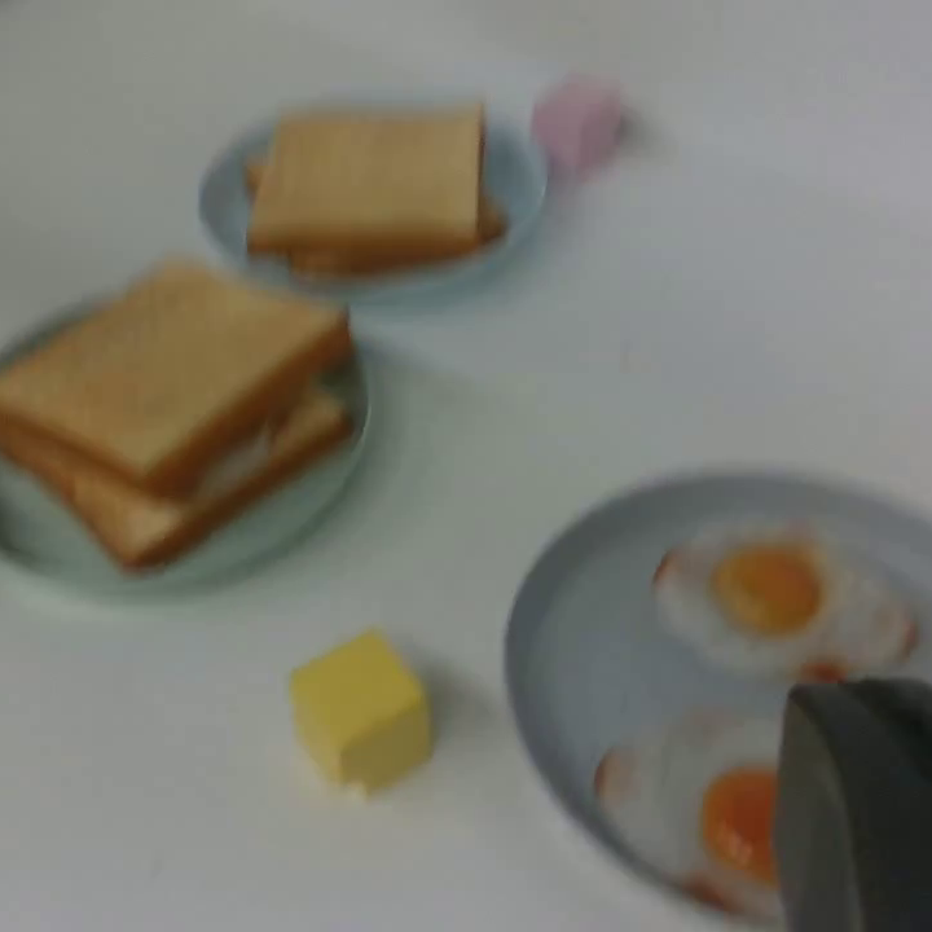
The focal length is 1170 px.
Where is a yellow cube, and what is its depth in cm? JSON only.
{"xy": [356, 690], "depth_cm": 37.8}
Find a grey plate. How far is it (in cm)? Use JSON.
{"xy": [17, 526], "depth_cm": 49.2}
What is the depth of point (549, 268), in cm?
60.2
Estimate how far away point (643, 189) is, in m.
0.65
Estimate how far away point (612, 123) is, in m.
0.65
